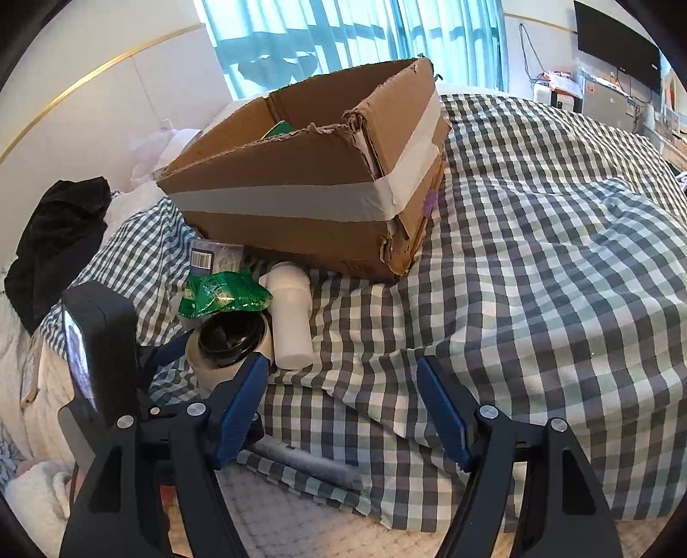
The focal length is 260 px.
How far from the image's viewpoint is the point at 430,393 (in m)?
0.093

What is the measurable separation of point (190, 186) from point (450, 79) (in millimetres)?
2297

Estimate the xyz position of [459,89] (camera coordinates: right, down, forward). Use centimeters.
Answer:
(25.4, -43.5, 41.9)

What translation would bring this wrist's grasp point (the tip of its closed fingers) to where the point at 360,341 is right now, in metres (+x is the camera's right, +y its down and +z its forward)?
(0.012, 0.006, 0.080)

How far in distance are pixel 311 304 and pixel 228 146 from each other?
263mm

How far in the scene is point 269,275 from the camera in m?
0.244

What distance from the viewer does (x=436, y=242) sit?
0.750 feet

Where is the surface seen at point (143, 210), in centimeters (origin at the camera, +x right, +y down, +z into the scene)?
(-39.0, -15.1, 39.2)

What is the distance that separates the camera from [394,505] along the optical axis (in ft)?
0.413

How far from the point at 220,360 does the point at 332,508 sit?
0.455ft

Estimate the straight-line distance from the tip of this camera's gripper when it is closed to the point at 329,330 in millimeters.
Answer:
94

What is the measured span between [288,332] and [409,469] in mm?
141

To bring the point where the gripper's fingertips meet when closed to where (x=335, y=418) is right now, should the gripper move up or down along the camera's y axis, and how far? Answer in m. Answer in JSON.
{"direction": "down", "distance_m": 0.060}

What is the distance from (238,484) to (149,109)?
3.462 ft

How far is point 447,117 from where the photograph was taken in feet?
1.027

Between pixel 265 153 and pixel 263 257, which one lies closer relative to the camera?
pixel 265 153

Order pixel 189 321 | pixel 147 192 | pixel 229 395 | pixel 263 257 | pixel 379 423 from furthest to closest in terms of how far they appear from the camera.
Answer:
pixel 147 192 > pixel 263 257 > pixel 189 321 > pixel 379 423 > pixel 229 395

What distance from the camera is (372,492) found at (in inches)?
5.55

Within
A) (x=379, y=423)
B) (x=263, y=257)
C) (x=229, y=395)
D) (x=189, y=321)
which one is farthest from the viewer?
(x=263, y=257)

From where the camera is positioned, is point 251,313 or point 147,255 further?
point 147,255

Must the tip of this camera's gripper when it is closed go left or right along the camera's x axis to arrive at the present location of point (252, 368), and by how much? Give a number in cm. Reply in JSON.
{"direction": "left", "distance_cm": 3.7}

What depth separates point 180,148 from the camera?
572 mm

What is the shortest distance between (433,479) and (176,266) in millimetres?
391

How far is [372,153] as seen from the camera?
132 mm

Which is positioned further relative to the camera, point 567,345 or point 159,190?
point 159,190

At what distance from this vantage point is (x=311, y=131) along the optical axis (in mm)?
122

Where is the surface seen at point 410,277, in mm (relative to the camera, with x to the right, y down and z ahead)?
(54, -8, 208)
